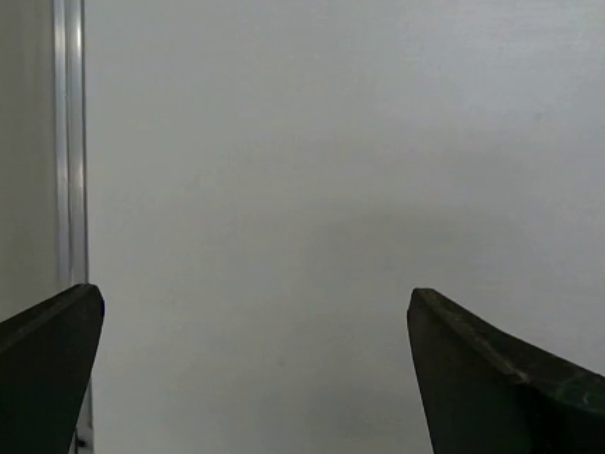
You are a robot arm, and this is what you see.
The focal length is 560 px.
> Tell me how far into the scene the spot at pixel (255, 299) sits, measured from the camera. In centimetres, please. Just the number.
37.4
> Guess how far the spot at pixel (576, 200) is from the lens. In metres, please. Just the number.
0.313
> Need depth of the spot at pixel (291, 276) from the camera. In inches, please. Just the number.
14.4
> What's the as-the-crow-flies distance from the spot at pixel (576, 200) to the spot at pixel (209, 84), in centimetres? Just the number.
23.3
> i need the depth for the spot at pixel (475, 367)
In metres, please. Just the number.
0.100
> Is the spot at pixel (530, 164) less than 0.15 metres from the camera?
no
